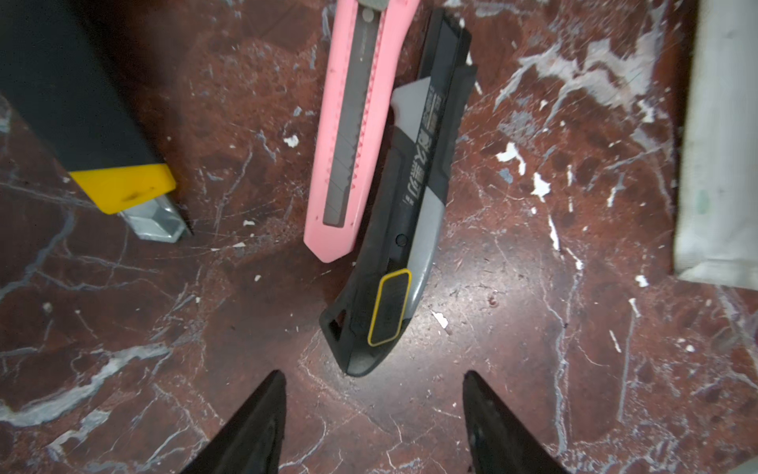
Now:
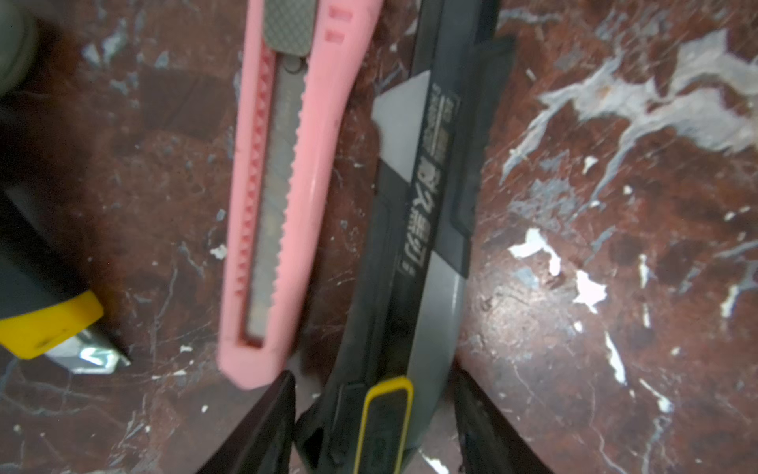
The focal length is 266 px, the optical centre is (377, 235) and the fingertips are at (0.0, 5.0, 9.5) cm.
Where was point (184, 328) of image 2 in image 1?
[250, 204]
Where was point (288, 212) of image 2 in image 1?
[366, 119]
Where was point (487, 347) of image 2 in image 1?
[479, 224]
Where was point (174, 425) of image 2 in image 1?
[225, 294]
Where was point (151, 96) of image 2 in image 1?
[253, 11]
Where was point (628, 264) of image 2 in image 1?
[561, 170]
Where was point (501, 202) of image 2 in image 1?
[493, 123]
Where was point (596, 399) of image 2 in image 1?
[542, 262]
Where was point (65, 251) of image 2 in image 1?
[147, 128]
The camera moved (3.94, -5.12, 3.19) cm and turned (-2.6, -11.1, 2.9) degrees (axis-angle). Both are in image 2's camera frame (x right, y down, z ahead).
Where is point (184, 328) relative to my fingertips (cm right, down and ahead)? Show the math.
In image 1: (250, 204)
Lens distortion: small
Corrected for the turn = (250, 204) rotated by (2.6, 11.1, -2.9) degrees = (307, 199)
Disparity in y = 199 - 328 = -129 px
Pixels from centre = 199 - 235 = -36 px
Depth = (focal length * move down - pixels from centre * move ahead) / disparity = (266 * (-5.12) - (-36) * 3.19) / (-129) = (-1361.92 - (-114.84)) / (-129) = -1247.08 / (-129) = 9.7 cm
Right of the camera ≈ -7.1 cm
Down from the camera ≈ 3.1 cm
From the fingertips = (right, down, depth) - fingertips = (-7.1, 3.1, 9.7) - (0.0, 5.0, 9.5) = (-7.1, -1.9, 0.2) cm
If I closed now, would that point be between the fingertips? no
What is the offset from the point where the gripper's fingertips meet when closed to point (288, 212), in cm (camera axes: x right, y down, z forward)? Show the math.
In image 1: (366, 119)
Lens distortion: small, but non-square pixels can throw off triangulation
Estimated depth ≈ 7.9 cm
Right of the camera = (x - centre x) * depth / focal length = (288 - 377) * 7.9 / 266 = -2.6 cm
Down from the camera = (y - centre y) * depth / focal length = (212 - 235) * 7.9 / 266 = -0.7 cm
From the fingertips = (right, down, depth) - fingertips = (-2.6, -0.7, 7.9) - (0.0, 5.0, 9.5) = (-2.6, -5.7, -1.6) cm
If I closed now, would that point be between the fingertips? no
